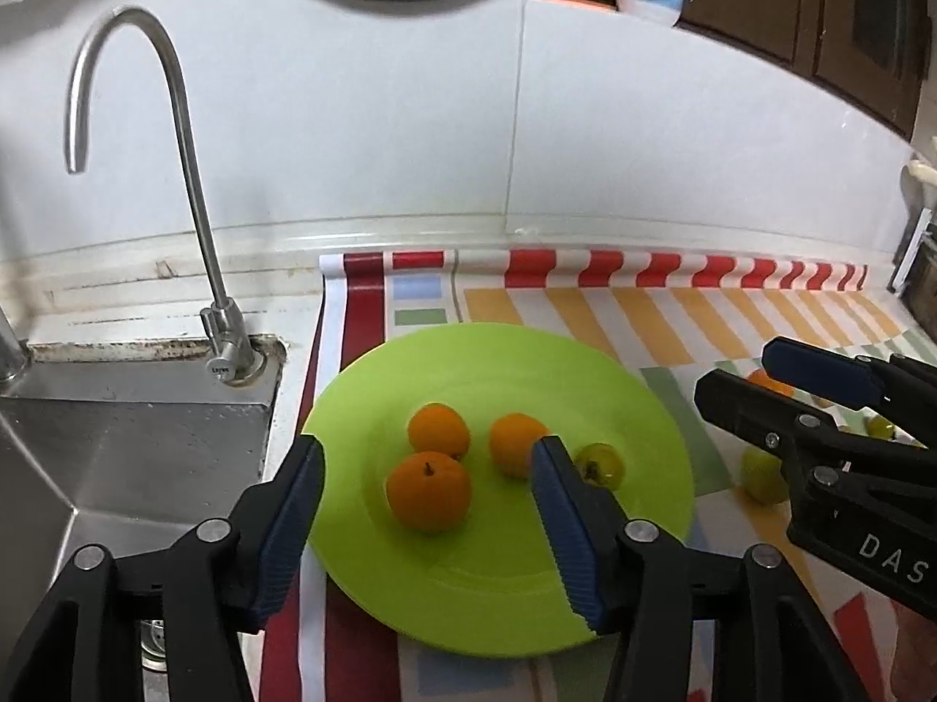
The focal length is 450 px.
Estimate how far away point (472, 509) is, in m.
0.220
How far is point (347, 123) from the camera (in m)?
0.311
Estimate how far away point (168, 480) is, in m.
0.248
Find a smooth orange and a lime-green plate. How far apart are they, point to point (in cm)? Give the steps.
Smooth orange: at (430, 488), depth ≈ 19.4 cm
Lime-green plate: at (478, 587), depth ≈ 18.1 cm
Difference across the image ≈ 5.1 cm
Depth difference = 19.4 - 18.1 = 1.3 cm
Total distance = √(difference across the image² + depth difference²) = √(5.1² + 1.3²) = 5.3 cm
